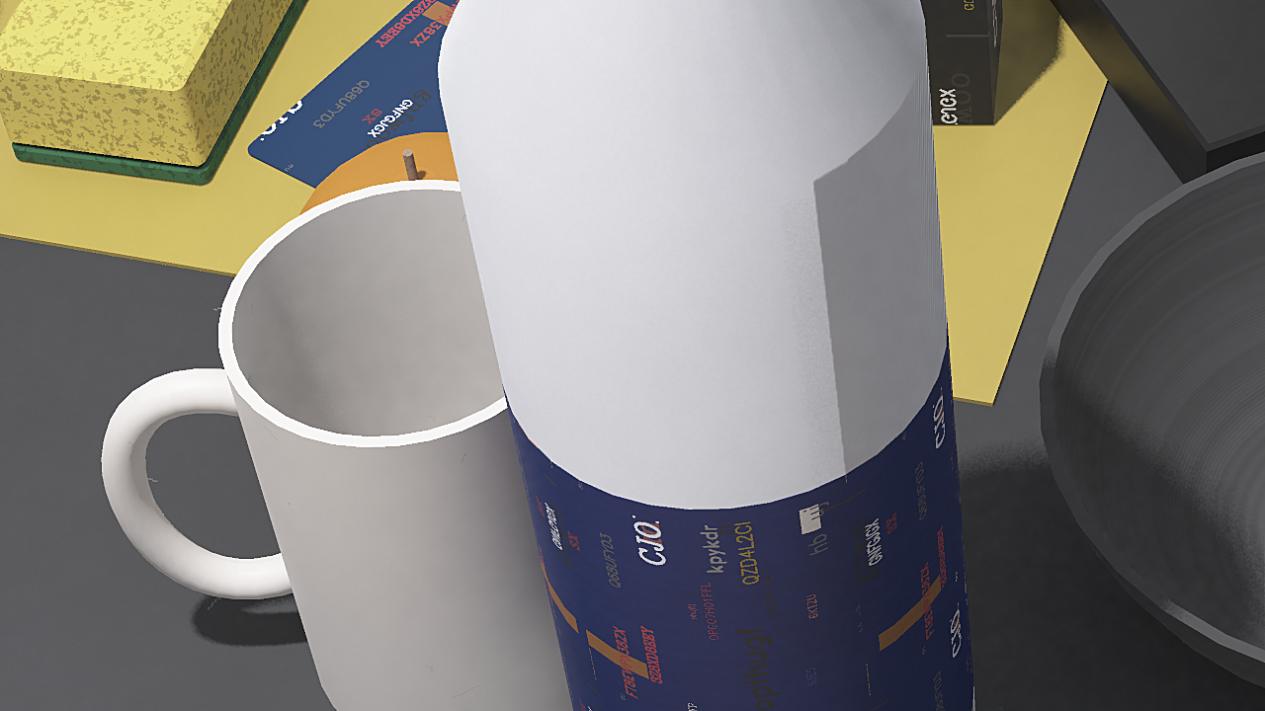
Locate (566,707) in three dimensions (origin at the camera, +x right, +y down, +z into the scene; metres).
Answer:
(-0.015, 0.083, 0.788)

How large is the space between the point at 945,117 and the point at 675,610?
0.960 feet

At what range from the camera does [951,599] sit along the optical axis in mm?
693

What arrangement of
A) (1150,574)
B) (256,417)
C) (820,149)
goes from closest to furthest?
(820,149) → (256,417) → (1150,574)

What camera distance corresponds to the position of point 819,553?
64.4cm

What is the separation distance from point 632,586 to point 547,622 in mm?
112

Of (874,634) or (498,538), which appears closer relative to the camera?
(874,634)

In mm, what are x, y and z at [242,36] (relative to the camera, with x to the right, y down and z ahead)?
(-109, -90, 942)

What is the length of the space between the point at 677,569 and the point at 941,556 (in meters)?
0.063

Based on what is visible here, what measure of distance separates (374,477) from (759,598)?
106 mm

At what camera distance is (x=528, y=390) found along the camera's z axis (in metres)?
0.633

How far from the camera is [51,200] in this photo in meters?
0.938

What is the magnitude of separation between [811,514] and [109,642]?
25.6 centimetres

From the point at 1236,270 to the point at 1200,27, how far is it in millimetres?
94

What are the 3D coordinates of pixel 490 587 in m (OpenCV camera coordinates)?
(-0.032, 0.051, 0.747)

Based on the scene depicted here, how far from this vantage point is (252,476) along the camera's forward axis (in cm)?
86.0

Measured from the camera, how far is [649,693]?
68.1 centimetres

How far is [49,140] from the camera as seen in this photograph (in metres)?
0.940

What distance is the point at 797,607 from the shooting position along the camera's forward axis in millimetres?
654

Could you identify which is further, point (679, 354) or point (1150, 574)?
point (1150, 574)

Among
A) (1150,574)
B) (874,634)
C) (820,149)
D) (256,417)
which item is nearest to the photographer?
(820,149)

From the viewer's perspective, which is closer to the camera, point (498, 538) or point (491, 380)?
point (498, 538)

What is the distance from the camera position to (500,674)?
2.524ft
